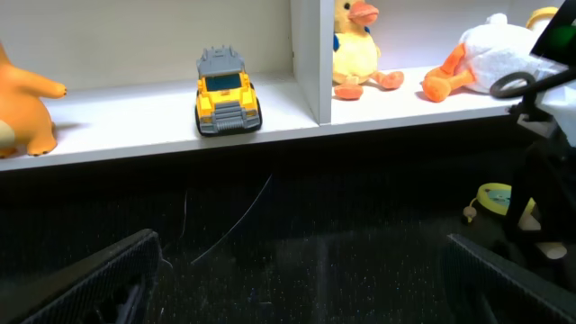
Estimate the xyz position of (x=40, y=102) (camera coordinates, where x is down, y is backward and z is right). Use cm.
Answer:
(-6.0, -28.4, -23.8)

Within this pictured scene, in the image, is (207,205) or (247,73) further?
(247,73)

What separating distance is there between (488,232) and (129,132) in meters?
0.39

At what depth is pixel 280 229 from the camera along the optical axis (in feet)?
1.03

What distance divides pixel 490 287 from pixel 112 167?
47.6 centimetres

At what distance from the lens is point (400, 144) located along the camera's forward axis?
1.474 feet

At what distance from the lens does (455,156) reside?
0.41 meters

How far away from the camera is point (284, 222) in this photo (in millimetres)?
322

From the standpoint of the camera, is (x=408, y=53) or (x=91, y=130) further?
(x=408, y=53)

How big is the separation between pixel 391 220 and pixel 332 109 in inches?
5.40

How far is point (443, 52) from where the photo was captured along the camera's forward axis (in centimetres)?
42.3

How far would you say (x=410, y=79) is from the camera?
1.263 feet

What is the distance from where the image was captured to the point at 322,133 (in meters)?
0.31

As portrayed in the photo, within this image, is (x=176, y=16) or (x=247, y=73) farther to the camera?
(x=247, y=73)

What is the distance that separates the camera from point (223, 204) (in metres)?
0.35

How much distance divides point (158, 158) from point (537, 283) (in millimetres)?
456

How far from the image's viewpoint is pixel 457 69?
33.3 cm

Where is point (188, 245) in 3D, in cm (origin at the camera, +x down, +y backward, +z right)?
(8.5, -30.0, -9.6)

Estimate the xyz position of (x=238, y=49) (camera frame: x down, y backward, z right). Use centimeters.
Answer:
(-16.5, -42.6, -6.2)

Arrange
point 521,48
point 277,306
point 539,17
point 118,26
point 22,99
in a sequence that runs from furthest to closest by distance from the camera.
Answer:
point 118,26 > point 539,17 > point 521,48 > point 22,99 > point 277,306

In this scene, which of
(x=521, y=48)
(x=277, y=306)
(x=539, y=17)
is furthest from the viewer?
(x=539, y=17)

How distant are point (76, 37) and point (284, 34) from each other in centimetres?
28.4

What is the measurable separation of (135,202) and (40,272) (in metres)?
0.11
